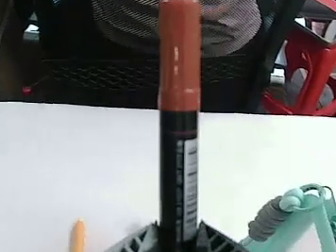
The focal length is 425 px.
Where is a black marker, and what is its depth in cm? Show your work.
Pixel: (179, 146)
Edges: (160, 188), (198, 189)
Size in the image = sqrt((198 - 160)**2 + (189 - 188)**2) = 38 px
Actual size ~ 1.1 cm
Depth = focal length * actual size / size in the image = 425 * 1.1 / 38 = 12.3 cm
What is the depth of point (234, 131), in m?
0.578
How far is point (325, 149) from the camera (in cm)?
56.5
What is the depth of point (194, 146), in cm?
12.1
